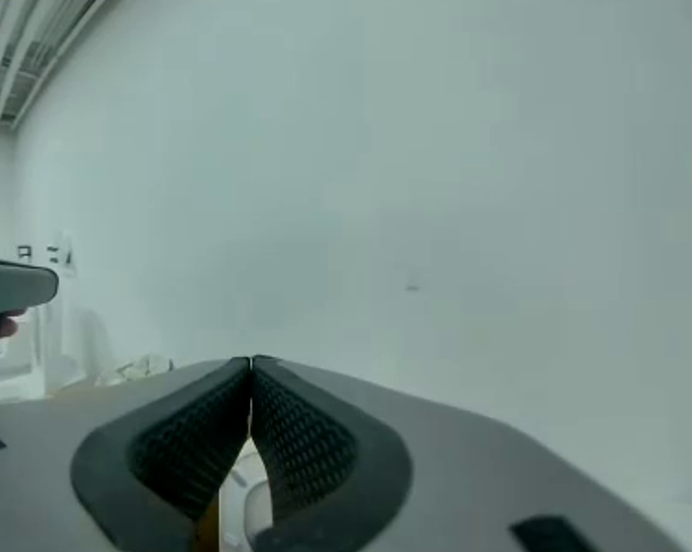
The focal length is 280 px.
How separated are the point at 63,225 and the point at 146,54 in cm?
112.2

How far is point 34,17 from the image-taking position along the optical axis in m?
0.447

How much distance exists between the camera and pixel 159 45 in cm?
63.7

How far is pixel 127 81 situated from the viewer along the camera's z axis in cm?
71.4

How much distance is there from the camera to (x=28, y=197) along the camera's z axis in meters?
1.270

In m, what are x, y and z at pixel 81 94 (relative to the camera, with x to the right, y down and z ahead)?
(-1.408, -0.968, 0.841)

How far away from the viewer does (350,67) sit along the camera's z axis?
506 millimetres

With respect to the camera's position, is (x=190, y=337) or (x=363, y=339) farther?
(x=190, y=337)

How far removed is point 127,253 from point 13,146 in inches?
124.03

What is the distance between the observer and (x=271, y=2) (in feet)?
1.677

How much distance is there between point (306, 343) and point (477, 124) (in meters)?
0.564

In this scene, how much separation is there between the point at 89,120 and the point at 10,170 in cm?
244.3

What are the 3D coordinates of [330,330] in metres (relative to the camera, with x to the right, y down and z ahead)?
(-0.031, 0.118, 0.619)

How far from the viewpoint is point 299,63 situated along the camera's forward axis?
20.94 inches

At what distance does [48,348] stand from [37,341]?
4.99 inches

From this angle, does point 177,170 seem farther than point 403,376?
Yes

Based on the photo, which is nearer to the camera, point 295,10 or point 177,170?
point 295,10

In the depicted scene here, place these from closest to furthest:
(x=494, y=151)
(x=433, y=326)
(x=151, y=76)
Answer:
(x=494, y=151), (x=433, y=326), (x=151, y=76)

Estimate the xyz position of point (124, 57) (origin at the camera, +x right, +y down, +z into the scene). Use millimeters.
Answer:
(-925, -951, 704)

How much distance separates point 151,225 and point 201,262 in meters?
0.271

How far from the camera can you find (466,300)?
53.0 cm

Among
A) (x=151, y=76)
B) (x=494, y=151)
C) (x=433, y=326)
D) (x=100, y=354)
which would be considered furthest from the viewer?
(x=100, y=354)

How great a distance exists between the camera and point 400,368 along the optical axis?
1.920ft
